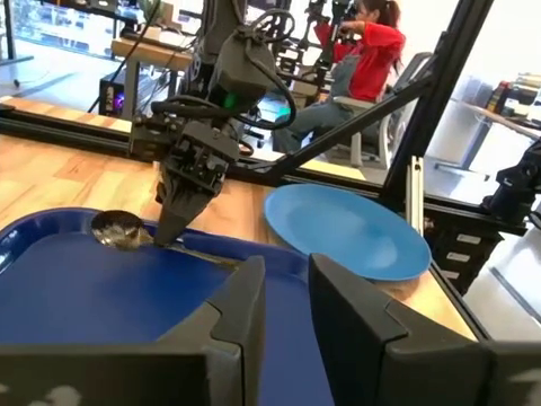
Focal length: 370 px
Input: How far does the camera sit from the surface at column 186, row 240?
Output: Maybe 16.3 inches.
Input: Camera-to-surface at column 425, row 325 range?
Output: The camera is 2.6 inches from the surface at column 425, row 325.
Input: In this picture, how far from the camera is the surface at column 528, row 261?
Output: Close to 110.4 inches.
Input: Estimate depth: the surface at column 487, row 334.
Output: It's 16.7 inches away.
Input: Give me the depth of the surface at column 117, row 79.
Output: I'd estimate 96.8 inches.
